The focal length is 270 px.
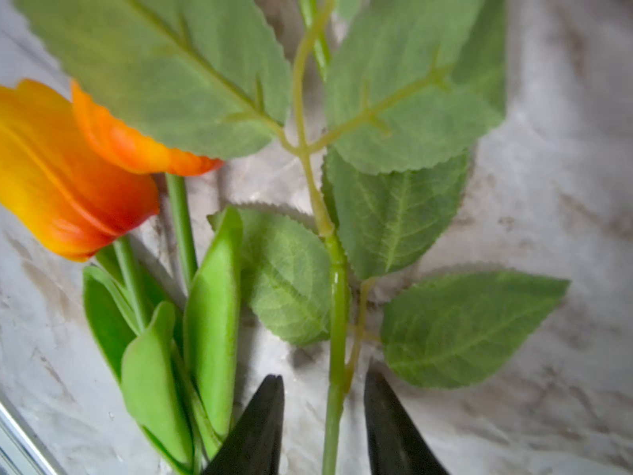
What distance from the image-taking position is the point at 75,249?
7.7cm

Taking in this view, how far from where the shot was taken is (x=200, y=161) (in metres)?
0.069

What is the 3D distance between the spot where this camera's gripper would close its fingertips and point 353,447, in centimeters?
3.4

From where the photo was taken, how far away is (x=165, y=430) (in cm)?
10.4

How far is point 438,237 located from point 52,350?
0.645 feet

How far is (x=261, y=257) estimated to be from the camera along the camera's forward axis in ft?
0.279

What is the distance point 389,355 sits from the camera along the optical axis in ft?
0.283

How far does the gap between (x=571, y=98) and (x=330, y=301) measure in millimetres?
77

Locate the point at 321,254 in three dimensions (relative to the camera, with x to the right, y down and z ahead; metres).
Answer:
(0.002, 0.005, 0.082)

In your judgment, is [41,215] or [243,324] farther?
[243,324]

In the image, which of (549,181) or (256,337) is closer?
(549,181)

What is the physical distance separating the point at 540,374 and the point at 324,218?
80 mm

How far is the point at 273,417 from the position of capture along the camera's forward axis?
8.0 cm

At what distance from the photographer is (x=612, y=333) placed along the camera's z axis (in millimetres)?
71

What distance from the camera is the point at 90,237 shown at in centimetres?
7.6

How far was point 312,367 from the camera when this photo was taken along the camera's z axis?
10.2 cm

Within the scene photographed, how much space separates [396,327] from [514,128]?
2.37 inches

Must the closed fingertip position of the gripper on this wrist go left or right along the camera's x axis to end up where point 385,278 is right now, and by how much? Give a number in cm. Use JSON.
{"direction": "right", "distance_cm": 1.8}

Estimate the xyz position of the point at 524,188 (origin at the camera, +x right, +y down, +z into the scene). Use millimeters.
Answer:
(54, -12, 67)

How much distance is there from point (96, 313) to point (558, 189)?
0.165 m

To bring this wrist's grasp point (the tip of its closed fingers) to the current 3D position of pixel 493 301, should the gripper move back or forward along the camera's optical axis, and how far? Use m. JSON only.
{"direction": "back", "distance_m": 0.020}

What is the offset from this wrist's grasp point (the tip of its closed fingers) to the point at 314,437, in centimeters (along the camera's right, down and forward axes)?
(-0.5, 2.9, 1.7)

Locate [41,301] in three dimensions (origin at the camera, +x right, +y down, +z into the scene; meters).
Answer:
(-0.135, 0.029, 0.135)

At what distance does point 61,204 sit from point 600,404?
0.162m

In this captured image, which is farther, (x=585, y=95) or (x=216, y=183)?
(x=216, y=183)
